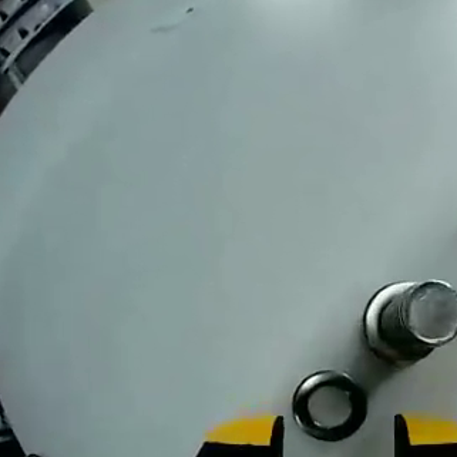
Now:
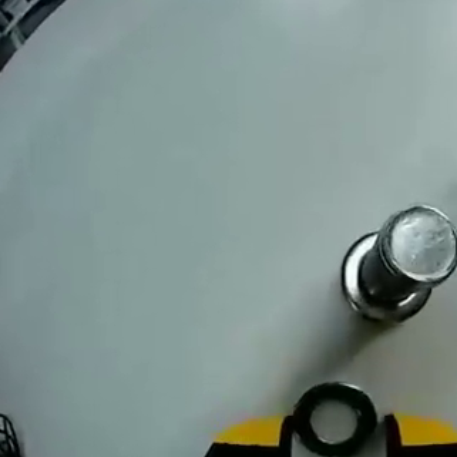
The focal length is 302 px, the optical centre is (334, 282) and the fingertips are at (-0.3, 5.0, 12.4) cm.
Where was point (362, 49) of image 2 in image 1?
[358, 94]
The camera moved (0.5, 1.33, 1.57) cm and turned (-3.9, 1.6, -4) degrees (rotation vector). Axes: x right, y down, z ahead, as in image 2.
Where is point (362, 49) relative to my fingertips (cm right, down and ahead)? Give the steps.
Match in image 1: (358, 94)
Lens distortion: too large to triangulate
Estimated depth: about 14.9 cm
Right of the camera: about 1.8 cm
Down from the camera: about -14.9 cm
Offset = (right, down, depth) - fingertips = (1.8, -14.9, 14.9) - (-0.3, 5.0, 12.4) = (2.1, -19.9, 2.5) cm
If I closed now, would that point be between the fingertips? no
